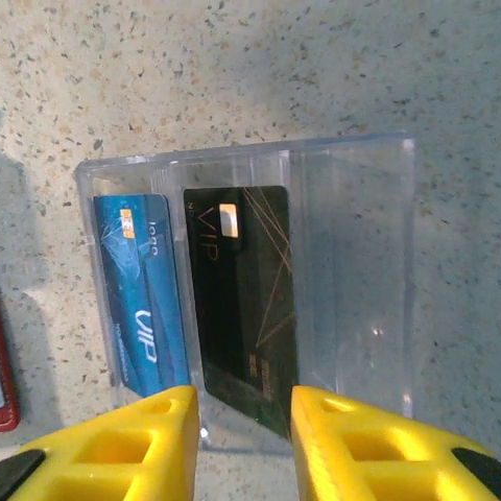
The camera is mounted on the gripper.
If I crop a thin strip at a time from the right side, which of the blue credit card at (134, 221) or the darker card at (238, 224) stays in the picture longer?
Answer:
The blue credit card.
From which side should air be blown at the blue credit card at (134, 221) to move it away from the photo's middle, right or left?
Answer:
Right.
